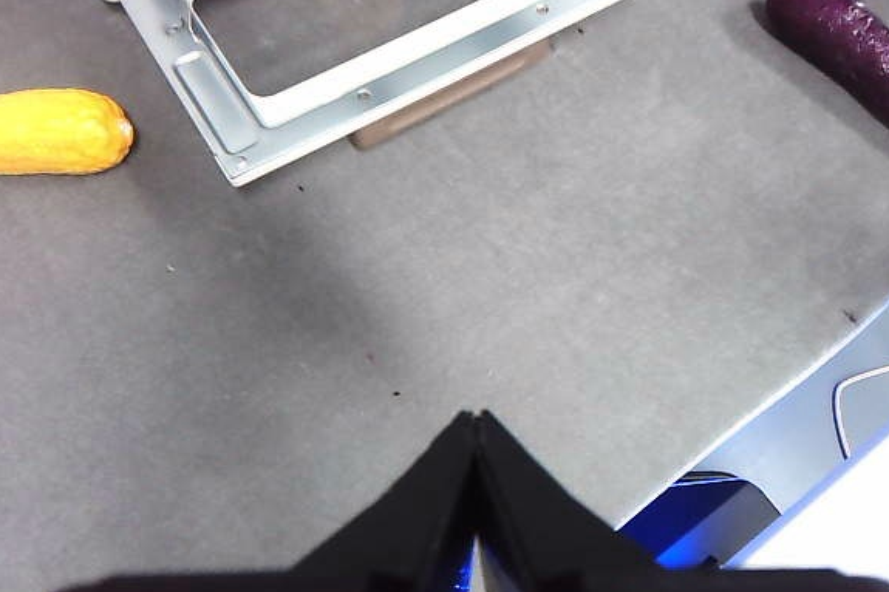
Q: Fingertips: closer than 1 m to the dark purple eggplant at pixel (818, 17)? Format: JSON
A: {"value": true}
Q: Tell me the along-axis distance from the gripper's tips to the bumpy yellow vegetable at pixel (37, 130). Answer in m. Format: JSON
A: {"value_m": 0.270}
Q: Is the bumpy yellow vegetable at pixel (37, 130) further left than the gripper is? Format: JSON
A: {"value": true}
